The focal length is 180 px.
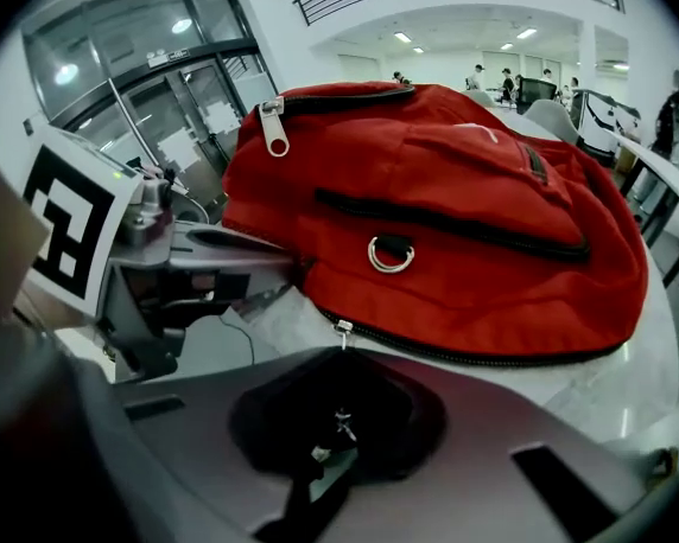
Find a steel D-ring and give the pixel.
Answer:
(389, 254)

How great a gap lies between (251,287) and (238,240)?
0.044m

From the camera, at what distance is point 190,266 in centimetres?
9.6

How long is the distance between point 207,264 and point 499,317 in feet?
0.591

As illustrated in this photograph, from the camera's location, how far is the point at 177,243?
0.326ft

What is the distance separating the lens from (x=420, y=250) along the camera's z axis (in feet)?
0.380

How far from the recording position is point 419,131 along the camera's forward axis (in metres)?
0.094

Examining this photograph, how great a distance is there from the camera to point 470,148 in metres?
0.083

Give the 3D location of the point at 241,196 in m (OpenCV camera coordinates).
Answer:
(-0.103, -0.078, 0.165)

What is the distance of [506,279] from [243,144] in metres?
0.216

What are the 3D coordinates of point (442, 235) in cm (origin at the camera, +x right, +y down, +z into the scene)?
(6.9, -2.4, 10.8)

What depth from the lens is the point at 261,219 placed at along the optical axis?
16.2 centimetres

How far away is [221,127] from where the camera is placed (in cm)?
203.2

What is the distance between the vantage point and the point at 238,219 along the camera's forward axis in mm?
185

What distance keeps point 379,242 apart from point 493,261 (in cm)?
7.9

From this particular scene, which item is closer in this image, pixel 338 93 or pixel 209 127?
pixel 338 93

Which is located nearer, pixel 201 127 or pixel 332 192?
pixel 332 192

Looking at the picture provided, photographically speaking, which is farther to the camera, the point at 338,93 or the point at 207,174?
the point at 207,174
